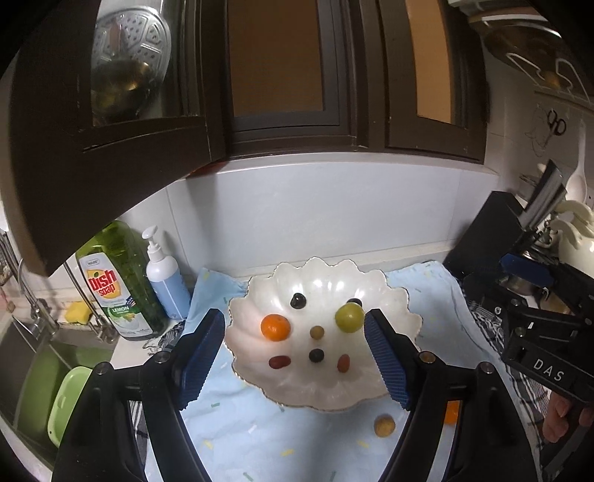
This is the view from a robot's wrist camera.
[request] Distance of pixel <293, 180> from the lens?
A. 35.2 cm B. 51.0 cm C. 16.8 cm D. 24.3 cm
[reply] A.
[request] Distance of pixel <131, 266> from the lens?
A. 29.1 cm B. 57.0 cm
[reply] A.
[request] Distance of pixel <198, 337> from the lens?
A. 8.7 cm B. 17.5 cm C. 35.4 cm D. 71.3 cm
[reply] A.
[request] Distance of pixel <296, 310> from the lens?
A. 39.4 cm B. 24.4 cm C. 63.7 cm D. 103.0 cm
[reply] A.
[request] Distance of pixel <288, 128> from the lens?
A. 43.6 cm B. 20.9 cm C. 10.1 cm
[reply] A.
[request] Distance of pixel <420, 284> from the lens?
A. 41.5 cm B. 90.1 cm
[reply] A.
